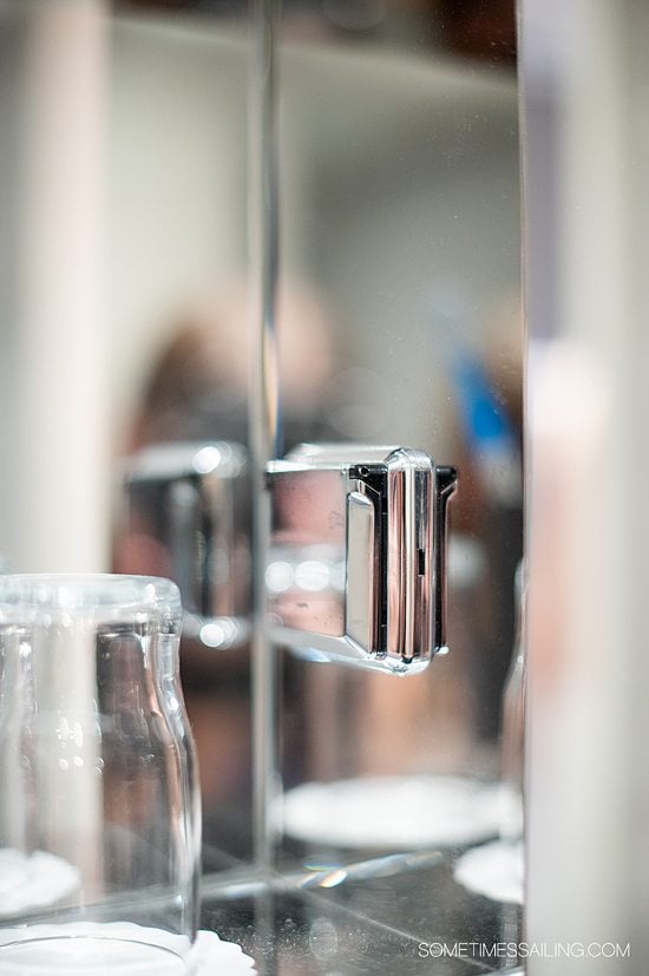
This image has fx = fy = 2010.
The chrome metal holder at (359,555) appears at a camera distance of 62.8 centimeters.
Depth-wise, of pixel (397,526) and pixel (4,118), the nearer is pixel (397,526).
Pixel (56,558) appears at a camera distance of 73.4 centimeters.
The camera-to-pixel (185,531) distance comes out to 75.8 centimeters.
